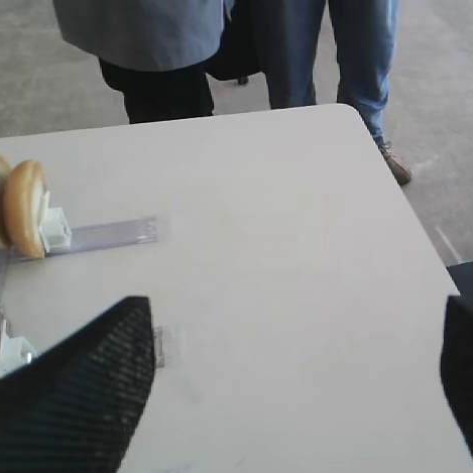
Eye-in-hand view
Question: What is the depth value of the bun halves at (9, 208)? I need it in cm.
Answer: Somewhere near 45.2 cm.

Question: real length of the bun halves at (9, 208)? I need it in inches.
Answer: I'd guess 3.6 in.

